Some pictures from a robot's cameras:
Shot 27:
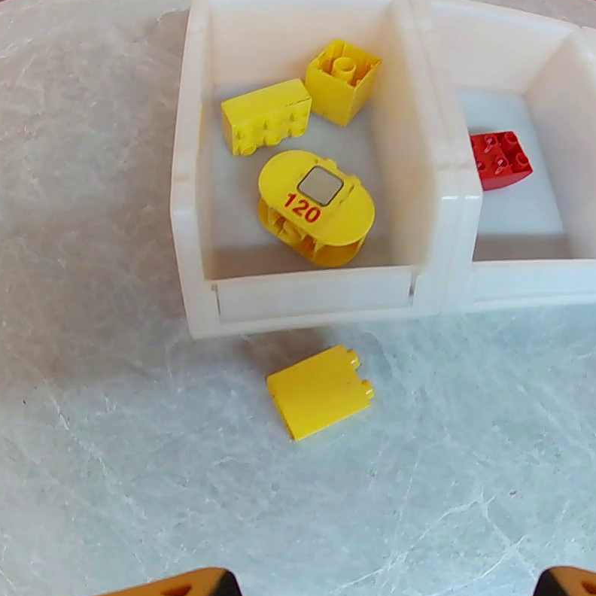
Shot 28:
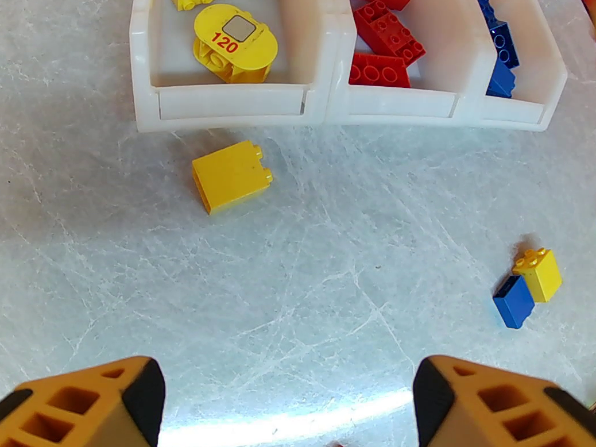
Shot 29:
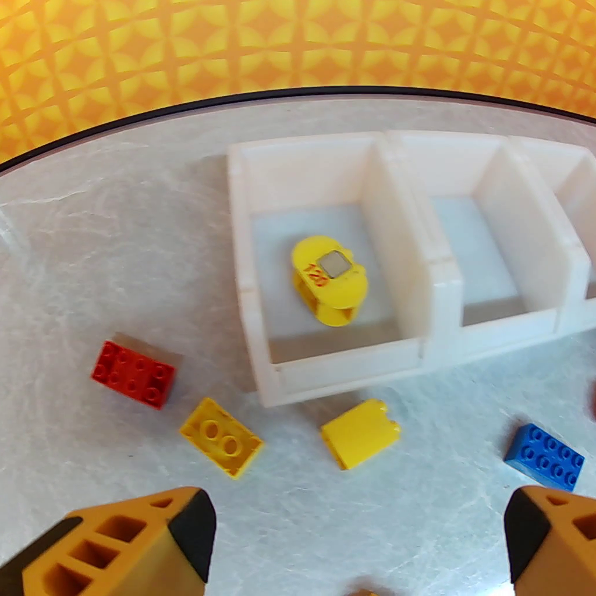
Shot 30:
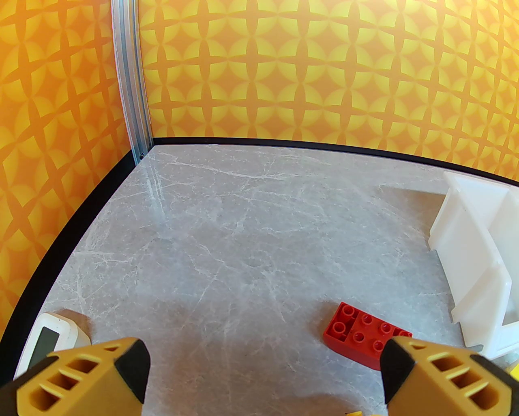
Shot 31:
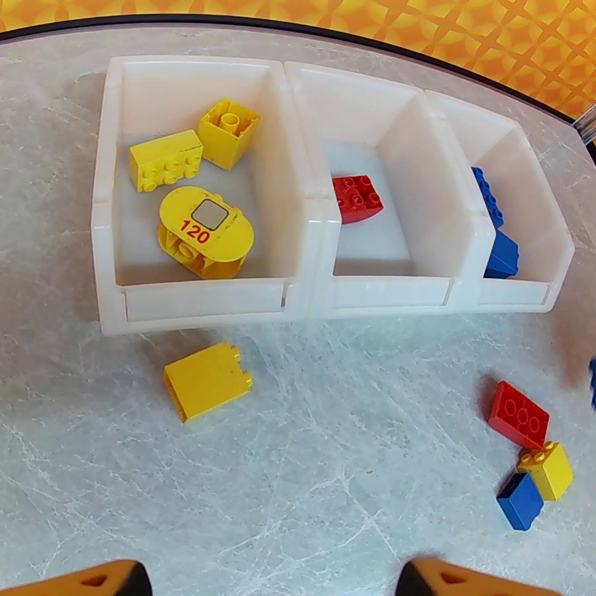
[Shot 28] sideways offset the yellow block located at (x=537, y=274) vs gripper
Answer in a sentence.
The left-right offset of the yellow block located at (x=537, y=274) with respect to the end effector is 234 millimetres to the right.
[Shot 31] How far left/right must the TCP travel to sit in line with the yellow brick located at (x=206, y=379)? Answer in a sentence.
The left/right gap between the gripper fingers and the yellow brick located at (x=206, y=379) measures 19 millimetres to the left.
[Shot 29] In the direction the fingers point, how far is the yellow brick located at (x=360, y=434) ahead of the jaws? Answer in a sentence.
The forward offset of the yellow brick located at (x=360, y=434) from the gripper's fingertips along the approach axis is 111 millimetres.
